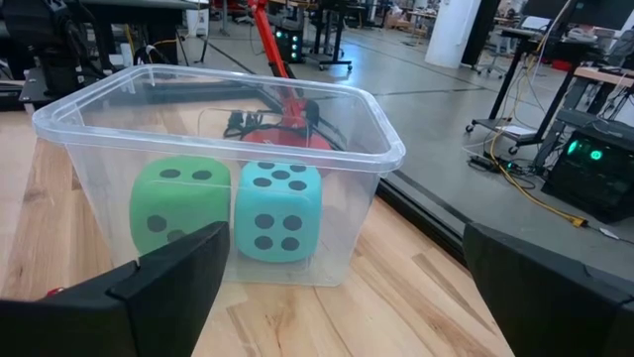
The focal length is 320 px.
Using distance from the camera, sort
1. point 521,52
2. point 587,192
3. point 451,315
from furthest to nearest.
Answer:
point 521,52 > point 587,192 > point 451,315

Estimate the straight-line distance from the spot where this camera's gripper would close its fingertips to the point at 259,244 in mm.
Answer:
175

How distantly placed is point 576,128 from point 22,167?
2969 mm

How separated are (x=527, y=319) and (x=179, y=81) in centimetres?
36.8

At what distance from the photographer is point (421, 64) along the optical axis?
223.14 inches

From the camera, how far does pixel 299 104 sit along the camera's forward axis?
1.218ft

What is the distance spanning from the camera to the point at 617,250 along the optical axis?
6.304 feet

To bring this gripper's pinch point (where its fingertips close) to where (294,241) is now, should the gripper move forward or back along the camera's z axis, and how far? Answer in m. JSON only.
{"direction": "forward", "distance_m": 0.160}

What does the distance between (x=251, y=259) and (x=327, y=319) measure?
84 mm

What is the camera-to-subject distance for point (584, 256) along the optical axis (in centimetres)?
182.6

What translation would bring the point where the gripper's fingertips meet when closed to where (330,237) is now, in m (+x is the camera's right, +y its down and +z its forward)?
(0.000, 0.029, 0.160)

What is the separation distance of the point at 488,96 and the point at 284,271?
17.590 ft

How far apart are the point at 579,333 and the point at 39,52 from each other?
735mm

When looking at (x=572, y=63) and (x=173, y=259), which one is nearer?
(x=173, y=259)

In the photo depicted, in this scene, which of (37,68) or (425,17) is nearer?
(37,68)

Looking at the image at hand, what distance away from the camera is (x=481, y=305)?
0.313m

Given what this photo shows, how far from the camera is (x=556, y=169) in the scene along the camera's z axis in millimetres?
2436

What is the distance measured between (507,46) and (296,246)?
7.492 m

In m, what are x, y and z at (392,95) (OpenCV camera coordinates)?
(0.994, -1.108, 4.232)

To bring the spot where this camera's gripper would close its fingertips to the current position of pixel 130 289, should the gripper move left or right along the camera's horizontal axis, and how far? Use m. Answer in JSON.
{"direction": "left", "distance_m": 0.047}

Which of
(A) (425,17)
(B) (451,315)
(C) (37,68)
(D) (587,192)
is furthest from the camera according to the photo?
(A) (425,17)

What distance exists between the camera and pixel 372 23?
613.9 cm

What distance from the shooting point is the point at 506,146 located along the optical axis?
312.2cm

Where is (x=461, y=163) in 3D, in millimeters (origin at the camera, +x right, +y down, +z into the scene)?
(1215, -142, 2711)

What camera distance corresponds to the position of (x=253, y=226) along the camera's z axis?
0.258 meters

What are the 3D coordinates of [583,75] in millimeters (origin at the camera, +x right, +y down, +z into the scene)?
(1915, -747, 2290)

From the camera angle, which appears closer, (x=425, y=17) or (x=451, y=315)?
(x=451, y=315)
